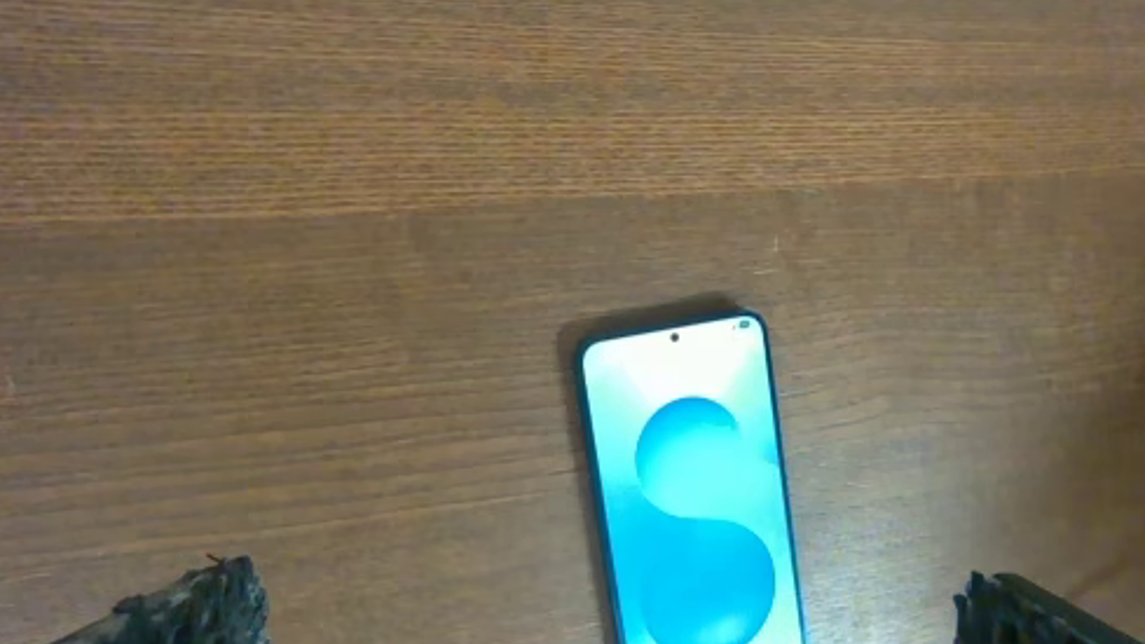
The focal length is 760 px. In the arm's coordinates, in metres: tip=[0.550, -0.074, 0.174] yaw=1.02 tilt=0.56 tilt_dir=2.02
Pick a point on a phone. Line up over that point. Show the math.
Phone: at (677, 380)
Spot straight below the gripper: (455, 436)
Error right in the picture ≈ 0.080 m
Error up in the picture ≈ 0.019 m
Picture right, in the arm's axes = (cos(yaw), sin(yaw)) = (cos(1.02), sin(1.02)) = (0.523, 0.852)
Picture up, in the arm's axes = (-sin(yaw), cos(yaw)) = (-0.852, 0.523)
Move = error right × picture right + error up × picture up = 0.080 × (0.523, 0.852) + 0.019 × (-0.852, 0.523) = (0.026, 0.078) m
New position = tip + move = (0.550, -0.074) + (0.026, 0.078) = (0.576, 0.004) m
Length of the move = √(0.026² + 0.078²) = 0.082 m
Lined up before the move (within 0.02 m)? 0.082 ≥ 0.02, so no
